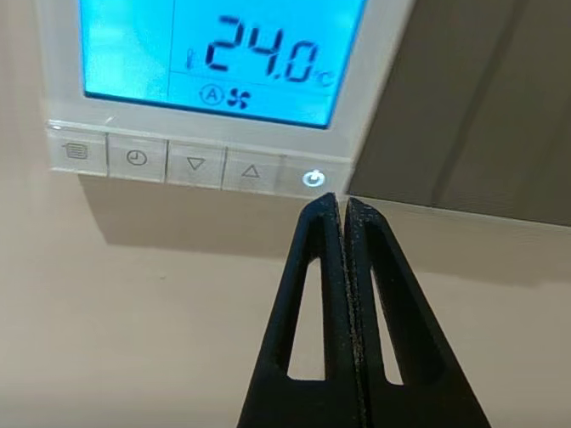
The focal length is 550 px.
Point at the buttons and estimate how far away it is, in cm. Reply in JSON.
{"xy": [196, 163], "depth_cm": 15.6}
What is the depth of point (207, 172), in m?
0.158
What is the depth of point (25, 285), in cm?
20.9
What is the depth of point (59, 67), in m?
0.134
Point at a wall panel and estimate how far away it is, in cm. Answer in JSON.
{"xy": [251, 44], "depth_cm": 13.5}
